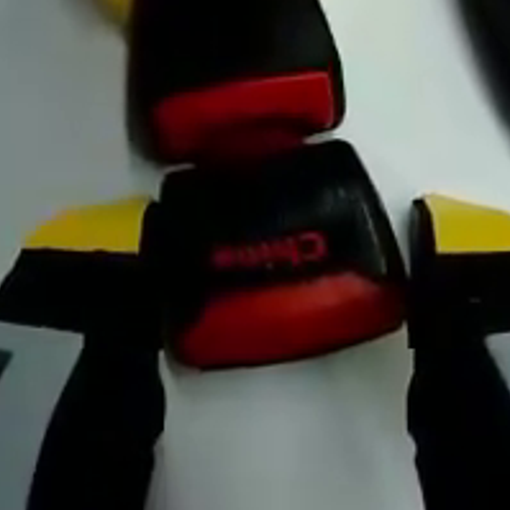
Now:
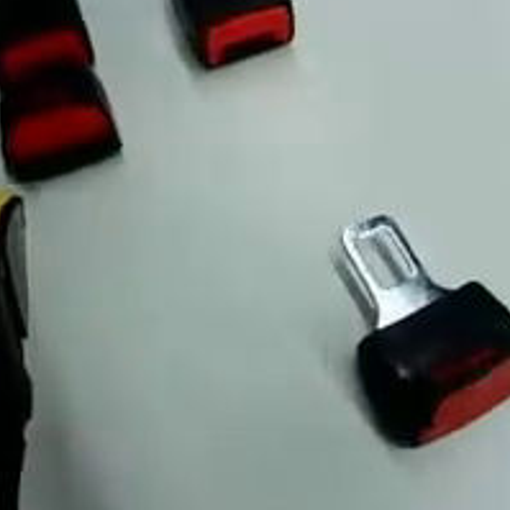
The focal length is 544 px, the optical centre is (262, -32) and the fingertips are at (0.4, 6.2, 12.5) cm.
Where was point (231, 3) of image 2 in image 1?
out of view
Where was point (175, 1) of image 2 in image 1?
[469, 0]
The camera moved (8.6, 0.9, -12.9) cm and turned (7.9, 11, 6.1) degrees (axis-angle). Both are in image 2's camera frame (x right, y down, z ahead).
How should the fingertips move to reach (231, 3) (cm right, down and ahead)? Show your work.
Same point in image 1: out of view, so can't triangulate
Depth by eye ≈ 25.9 cm
Right of the camera = (x - centre x) · depth / focal length = (231 - 262) · 25.9 / 544 = -1.5 cm
Down from the camera = (y - centre y) · depth / focal length = (3 - (-32)) · 25.9 / 544 = 1.7 cm
Offset = (right, down, depth) - fingertips = (-1.5, 1.7, 25.9) - (0.4, 6.2, 12.5) = (-1.9, -4.5, 13.4) cm
If I closed now, would that point be between the fingertips? no
